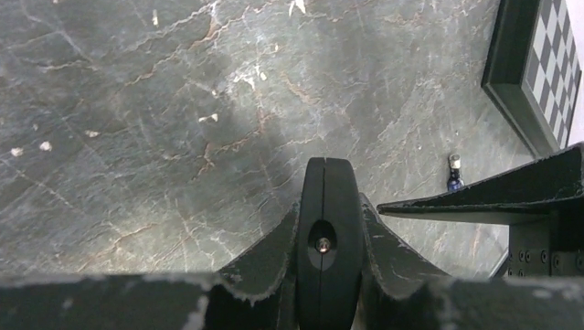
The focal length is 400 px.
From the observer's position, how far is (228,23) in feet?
0.546

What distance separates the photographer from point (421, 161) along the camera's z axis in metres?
0.309

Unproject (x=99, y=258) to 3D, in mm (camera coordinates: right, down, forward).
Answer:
(-67, 33, 148)

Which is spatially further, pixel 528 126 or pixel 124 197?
pixel 528 126

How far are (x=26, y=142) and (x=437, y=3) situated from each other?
275mm

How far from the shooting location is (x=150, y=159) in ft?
0.506

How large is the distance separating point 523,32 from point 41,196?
0.407 meters

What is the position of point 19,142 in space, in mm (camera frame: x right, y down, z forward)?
(-80, -7, 126)

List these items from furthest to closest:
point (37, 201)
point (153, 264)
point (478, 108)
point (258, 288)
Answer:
point (478, 108), point (153, 264), point (37, 201), point (258, 288)

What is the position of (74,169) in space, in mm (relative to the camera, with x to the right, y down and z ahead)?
(-70, 1, 137)

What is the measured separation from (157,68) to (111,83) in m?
0.017

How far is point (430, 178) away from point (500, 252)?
10.94 inches

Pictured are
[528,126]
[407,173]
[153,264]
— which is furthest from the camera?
[528,126]

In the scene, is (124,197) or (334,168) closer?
(334,168)

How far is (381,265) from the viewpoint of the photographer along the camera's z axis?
8.0 cm

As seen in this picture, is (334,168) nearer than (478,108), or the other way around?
(334,168)

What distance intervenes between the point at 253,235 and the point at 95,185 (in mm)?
77

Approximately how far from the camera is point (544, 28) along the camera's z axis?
0.380 meters

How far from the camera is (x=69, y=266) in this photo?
141 mm

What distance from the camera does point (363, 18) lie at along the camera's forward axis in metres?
0.228

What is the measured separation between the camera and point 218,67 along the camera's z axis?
167mm

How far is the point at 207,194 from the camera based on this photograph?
174mm

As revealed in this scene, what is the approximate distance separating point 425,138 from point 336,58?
12.7cm
